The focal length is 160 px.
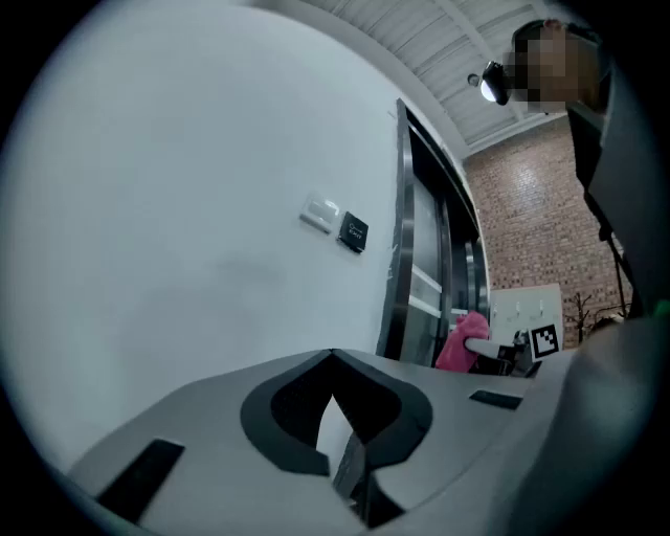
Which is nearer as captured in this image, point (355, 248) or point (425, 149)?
point (355, 248)

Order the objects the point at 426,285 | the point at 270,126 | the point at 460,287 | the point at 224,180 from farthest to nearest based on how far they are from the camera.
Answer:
the point at 460,287
the point at 426,285
the point at 270,126
the point at 224,180

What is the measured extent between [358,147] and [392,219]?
0.29 metres

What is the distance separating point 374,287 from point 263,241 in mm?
288

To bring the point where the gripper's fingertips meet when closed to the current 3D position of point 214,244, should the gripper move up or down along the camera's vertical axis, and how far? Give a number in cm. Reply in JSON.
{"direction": "up", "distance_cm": 8.8}

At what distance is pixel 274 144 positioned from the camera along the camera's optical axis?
1.046 feet

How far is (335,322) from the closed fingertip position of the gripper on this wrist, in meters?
0.23

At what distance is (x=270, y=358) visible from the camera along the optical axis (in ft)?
0.81

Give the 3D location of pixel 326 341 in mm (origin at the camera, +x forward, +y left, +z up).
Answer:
(309, 14, -160)

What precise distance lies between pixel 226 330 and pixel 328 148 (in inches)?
20.48

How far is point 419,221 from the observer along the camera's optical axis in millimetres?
1004

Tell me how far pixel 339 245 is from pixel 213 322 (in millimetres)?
299

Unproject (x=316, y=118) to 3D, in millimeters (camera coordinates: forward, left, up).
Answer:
(409, 54, 480)

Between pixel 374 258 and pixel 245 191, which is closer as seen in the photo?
pixel 245 191

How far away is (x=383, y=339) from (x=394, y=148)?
84.4 centimetres

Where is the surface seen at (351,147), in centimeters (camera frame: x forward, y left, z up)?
(47.0, -6.3, 40.7)

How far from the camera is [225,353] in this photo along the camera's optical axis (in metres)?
0.21

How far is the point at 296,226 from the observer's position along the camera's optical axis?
1.057 feet

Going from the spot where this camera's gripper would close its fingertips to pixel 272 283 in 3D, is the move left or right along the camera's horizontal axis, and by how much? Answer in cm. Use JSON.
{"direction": "left", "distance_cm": 11.7}

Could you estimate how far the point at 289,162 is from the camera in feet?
1.10

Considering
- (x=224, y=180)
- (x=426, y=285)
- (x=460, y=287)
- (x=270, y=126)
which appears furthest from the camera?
(x=460, y=287)

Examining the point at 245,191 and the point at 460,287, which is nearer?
the point at 245,191

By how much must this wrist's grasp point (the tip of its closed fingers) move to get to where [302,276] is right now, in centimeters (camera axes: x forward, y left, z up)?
(19.9, 6.9, 3.0)

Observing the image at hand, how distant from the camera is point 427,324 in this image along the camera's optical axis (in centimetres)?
86.7

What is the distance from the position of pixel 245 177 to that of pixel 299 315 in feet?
0.98

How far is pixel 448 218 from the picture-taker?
1.25 m

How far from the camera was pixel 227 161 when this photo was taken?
256mm
